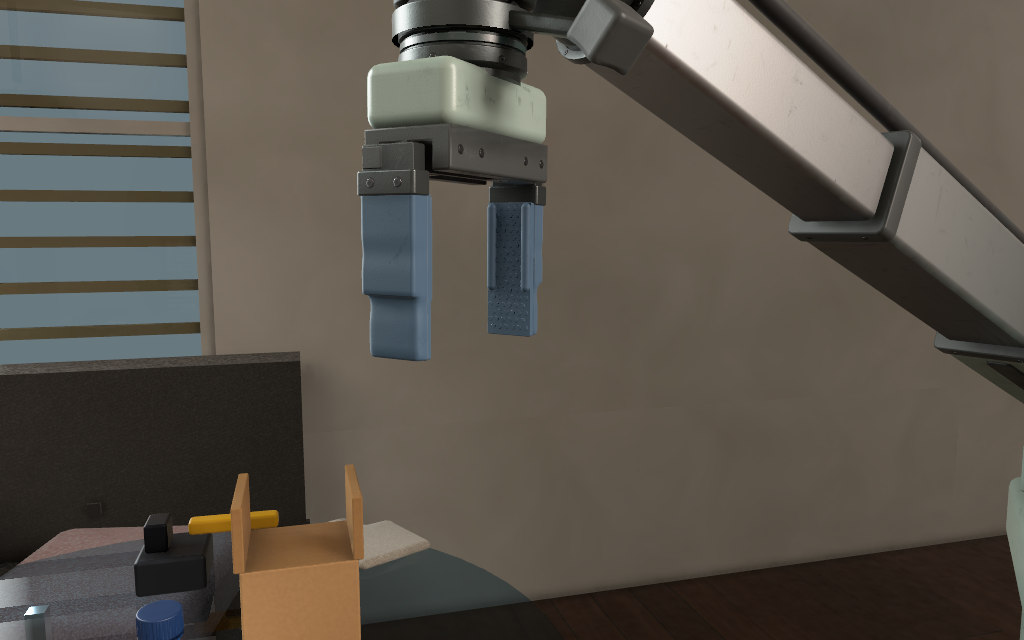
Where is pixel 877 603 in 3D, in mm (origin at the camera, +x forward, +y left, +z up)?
(2506, -1194, -926)

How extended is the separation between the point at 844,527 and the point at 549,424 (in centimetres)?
124.7

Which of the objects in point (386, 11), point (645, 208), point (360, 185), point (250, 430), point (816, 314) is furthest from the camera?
point (816, 314)

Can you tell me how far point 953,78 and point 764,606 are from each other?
6.480ft

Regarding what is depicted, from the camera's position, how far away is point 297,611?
86.7 cm

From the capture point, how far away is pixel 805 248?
2671 millimetres

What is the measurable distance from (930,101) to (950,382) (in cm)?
104.4

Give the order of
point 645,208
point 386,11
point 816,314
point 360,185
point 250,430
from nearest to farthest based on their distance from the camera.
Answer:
point 360,185 → point 250,430 → point 386,11 → point 645,208 → point 816,314

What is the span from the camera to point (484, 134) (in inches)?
14.07

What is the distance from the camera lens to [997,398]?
9.772 ft

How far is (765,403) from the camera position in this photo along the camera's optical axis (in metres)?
2.69

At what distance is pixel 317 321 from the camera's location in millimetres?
2249

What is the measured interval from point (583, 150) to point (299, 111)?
2.830ft

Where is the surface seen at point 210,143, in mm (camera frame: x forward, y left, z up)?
(2118, 832, 487)

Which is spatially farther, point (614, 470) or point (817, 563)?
point (817, 563)

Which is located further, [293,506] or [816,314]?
[816,314]

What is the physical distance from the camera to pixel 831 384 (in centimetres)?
276.2

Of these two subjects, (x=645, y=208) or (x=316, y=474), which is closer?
(x=316, y=474)

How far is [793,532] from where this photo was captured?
2.79m

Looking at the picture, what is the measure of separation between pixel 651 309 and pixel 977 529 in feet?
5.55

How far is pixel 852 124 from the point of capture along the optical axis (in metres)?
0.51

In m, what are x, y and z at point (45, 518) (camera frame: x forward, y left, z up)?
(1.870, 1.137, -0.484)

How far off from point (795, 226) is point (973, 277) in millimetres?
153
